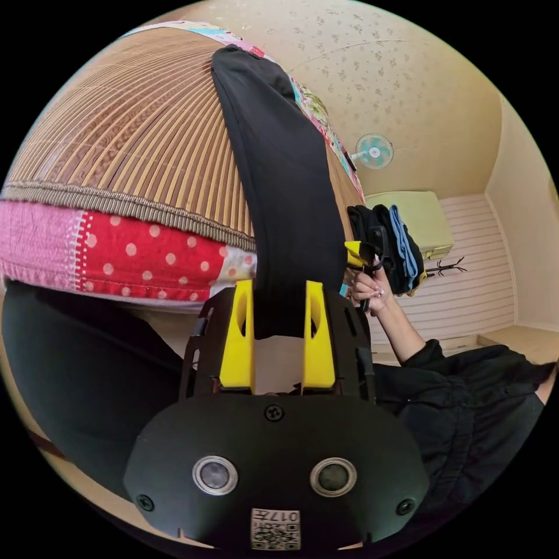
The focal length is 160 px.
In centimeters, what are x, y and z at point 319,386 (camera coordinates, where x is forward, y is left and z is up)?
(6.1, -1.6, -4.3)

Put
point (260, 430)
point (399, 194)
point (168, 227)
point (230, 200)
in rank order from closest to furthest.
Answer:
1. point (260, 430)
2. point (168, 227)
3. point (230, 200)
4. point (399, 194)

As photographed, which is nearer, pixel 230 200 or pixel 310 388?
pixel 310 388

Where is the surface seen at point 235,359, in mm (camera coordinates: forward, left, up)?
(69, 21, -34)

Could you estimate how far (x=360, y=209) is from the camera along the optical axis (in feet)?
1.616

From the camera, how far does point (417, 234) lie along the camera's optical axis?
1.524 metres

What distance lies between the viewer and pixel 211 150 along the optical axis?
0.108 metres

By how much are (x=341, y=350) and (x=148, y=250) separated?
12.1 cm

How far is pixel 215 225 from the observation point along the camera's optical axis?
0.107m

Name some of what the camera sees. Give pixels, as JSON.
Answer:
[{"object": "bamboo mat", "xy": [134, 138]}, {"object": "black pants", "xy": [285, 193]}]

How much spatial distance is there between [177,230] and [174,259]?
1.8 cm

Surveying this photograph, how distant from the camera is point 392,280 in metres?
0.508

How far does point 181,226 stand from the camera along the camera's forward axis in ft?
0.290

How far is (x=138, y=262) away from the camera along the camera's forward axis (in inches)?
2.93

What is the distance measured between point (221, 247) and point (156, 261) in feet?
0.156

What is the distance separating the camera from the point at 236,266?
0.127 metres

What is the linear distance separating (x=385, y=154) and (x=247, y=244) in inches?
61.34
